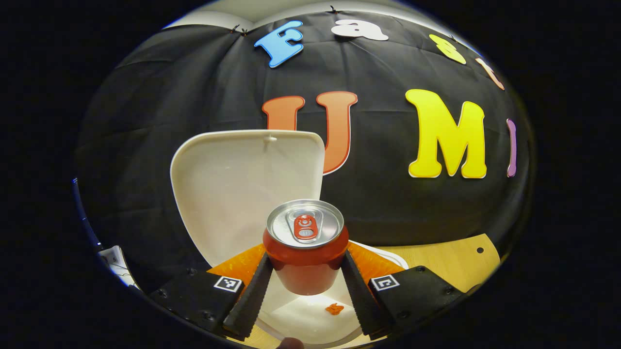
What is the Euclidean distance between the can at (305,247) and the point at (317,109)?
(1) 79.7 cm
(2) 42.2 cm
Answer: 2
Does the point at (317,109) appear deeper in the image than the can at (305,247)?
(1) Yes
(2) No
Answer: 1
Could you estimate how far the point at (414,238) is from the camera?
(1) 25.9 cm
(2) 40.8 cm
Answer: 2
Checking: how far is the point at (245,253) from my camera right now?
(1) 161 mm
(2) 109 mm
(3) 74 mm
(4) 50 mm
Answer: 2
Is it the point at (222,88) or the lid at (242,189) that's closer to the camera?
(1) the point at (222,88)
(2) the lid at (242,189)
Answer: 2
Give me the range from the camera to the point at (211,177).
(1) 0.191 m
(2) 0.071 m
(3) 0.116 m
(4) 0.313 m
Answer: 3
